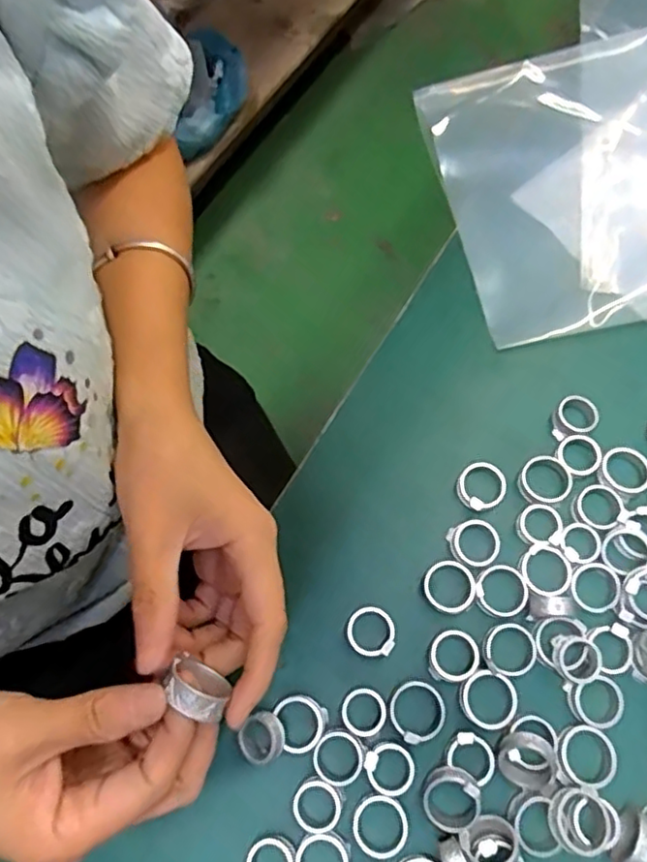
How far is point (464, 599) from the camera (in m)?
0.331
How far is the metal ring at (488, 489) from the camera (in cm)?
35.2
